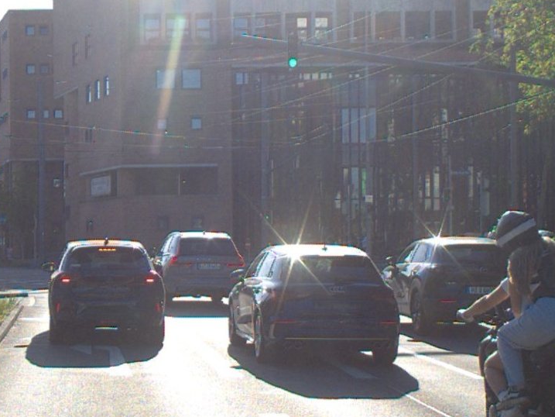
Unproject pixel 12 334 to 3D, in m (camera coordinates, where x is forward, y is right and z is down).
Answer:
(19.08, -4.10, 1.86)

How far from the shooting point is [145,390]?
41.5ft

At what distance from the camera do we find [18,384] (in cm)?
1266

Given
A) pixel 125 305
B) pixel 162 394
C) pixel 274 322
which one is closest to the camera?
pixel 162 394

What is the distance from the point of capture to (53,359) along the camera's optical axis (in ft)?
50.6

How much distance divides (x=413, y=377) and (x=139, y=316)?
500 centimetres

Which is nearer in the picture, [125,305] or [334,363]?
[334,363]

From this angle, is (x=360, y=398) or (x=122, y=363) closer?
(x=360, y=398)

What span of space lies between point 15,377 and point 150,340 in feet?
16.6

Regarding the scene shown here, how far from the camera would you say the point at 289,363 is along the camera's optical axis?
15.5 meters

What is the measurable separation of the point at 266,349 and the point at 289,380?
1.72m

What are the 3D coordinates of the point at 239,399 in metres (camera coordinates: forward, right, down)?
(11.92, -0.36, 1.74)

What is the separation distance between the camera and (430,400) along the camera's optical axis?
1216 cm

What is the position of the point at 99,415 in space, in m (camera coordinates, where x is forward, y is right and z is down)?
(10.66, -1.53, 1.71)

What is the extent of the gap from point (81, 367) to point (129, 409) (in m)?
3.57

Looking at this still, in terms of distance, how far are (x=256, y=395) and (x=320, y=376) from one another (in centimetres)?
216

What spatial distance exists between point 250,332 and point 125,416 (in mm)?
6153

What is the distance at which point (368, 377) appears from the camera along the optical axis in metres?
14.1

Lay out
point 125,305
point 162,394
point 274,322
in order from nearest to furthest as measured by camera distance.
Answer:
point 162,394 → point 274,322 → point 125,305

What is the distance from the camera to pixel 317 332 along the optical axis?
15.0 meters

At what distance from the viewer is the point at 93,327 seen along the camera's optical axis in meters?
18.3

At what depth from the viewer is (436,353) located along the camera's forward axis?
16943 mm
